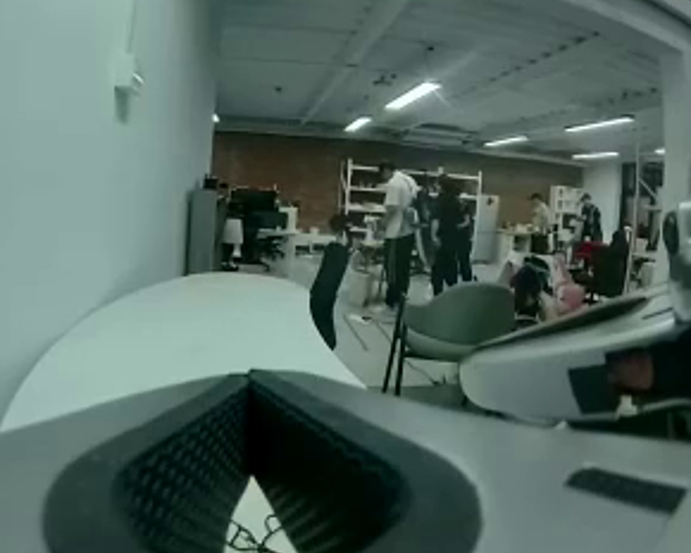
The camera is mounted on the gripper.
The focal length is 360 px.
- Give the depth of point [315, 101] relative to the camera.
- 13.6ft
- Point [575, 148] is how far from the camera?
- 17.6ft
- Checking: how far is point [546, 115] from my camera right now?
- 16.1ft
